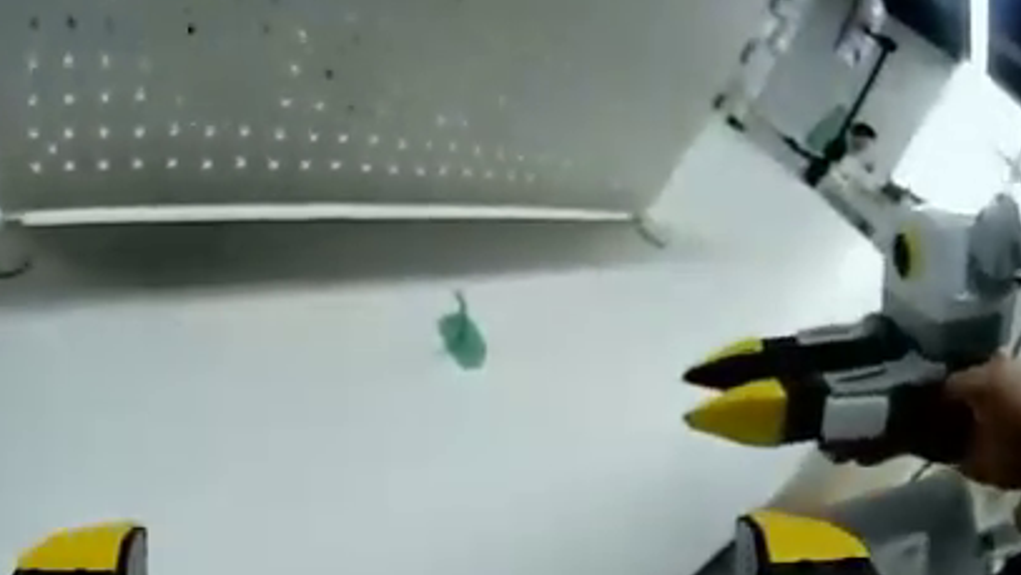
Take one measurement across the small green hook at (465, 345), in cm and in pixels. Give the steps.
Real span ≈ 4.4 cm
Opposite edges: (449, 313), (476, 367)
Span in the image = sqrt((476 - 449)^2 + (367 - 313)^2) = 60 px
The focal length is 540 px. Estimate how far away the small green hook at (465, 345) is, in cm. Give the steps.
Depth = focal length * real span / span in the image = 540 * 4.4 / 60 = 39.6 cm
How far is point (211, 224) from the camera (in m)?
0.386
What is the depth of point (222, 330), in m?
0.317
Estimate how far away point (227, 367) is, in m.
0.298
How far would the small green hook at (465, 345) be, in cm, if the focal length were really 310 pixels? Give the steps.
Depth = focal length * real span / span in the image = 310 * 4.4 / 60 = 22.7 cm
